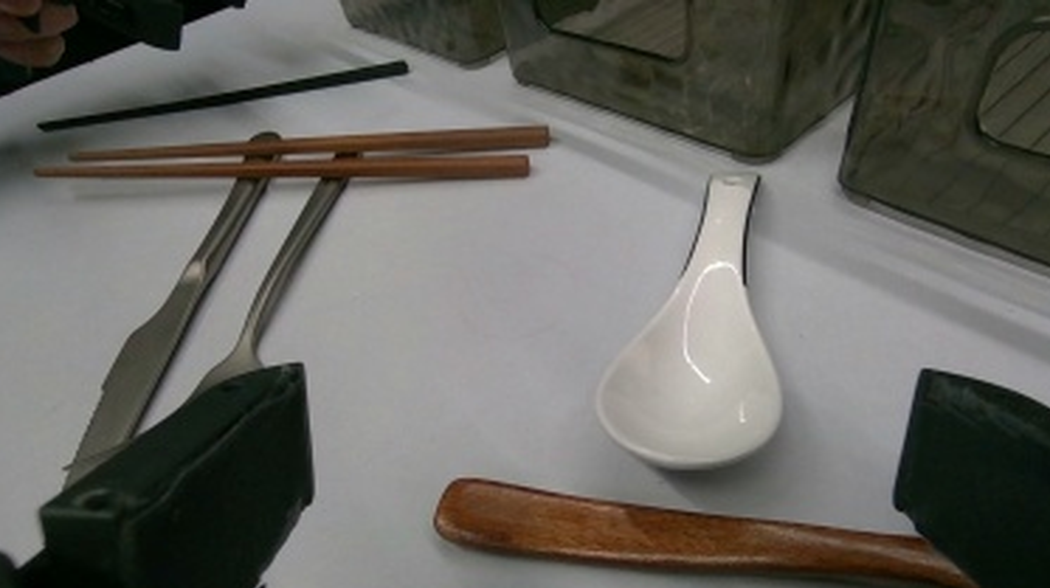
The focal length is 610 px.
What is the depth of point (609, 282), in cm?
19.6
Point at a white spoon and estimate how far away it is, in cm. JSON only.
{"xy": [688, 386], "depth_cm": 15.0}
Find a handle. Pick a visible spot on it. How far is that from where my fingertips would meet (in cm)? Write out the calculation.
Where the fingertips would meet: pixel (588, 373), depth ≈ 11.2 cm
Handle: pixel (496, 516), depth ≈ 14.2 cm
Forward = object depth − fingertip depth = 14.2 − 11.2 = 3.0 cm
Right of the fingertips ≈ -1.9 cm
Down from the fingertips ≈ 3.5 cm
Straight-line distance = √(forward² + right² + down²) = √(3.0² + (-1.9)² + 3.5²) = 5.0 cm
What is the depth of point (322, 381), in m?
0.190
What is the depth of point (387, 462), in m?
0.165
